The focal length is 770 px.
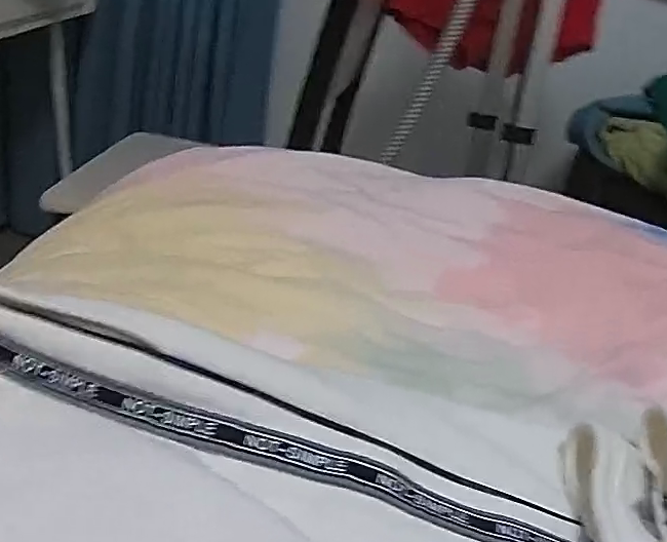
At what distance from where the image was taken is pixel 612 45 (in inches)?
65.49

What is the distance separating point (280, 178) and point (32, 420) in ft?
1.146

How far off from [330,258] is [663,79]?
1.225 metres

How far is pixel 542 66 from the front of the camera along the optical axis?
3.776 ft

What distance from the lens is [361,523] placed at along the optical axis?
0.288 meters

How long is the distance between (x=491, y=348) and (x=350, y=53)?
2.493ft

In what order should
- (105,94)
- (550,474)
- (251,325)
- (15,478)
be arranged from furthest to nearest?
(105,94) > (251,325) > (550,474) > (15,478)

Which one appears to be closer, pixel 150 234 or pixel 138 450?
pixel 138 450

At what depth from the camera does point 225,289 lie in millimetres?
458

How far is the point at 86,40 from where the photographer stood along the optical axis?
1.812 m

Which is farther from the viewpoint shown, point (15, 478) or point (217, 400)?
point (217, 400)

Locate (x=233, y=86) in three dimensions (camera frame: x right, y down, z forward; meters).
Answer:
(-0.254, -0.444, 1.813)

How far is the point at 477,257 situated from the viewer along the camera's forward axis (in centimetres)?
54.3

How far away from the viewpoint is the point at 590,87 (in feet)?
5.574

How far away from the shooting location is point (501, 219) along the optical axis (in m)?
0.595

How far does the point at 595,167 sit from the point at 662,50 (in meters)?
0.407

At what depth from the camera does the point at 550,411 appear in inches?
16.20

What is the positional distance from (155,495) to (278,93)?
1.720 m

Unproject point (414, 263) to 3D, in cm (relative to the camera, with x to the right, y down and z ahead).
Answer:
(5.4, -0.5, 51.9)

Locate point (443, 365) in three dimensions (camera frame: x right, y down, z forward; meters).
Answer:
(0.063, 0.054, 0.435)

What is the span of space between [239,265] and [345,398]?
17.1 centimetres

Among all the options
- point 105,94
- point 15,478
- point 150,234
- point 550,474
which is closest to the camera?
point 15,478

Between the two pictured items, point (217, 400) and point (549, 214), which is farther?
point (549, 214)
